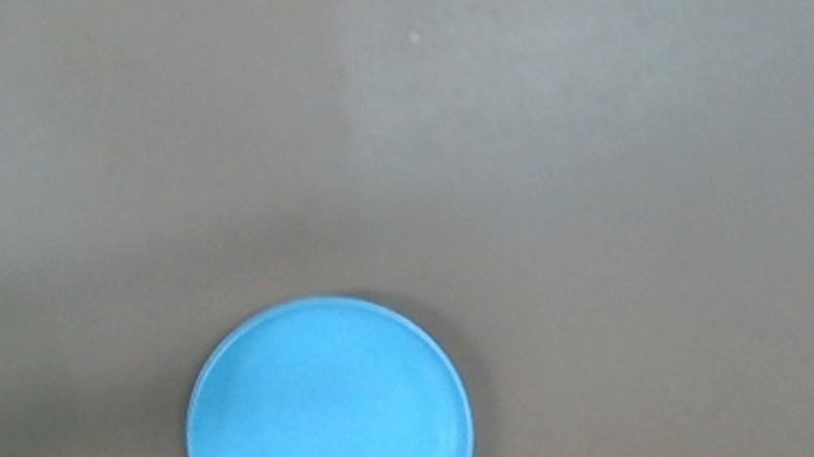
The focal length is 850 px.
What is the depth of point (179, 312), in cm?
59.7
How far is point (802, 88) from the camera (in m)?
0.591
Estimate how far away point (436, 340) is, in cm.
60.0
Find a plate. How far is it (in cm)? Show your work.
Location: (327, 421)
Endpoints: (188, 436), (473, 436)
Size in the image = 473 - 188 = 285 px
True size ≈ 19.9 cm
Distance = focal length * true size / size in the image = 850 * 19.9 / 285 = 59.4 cm
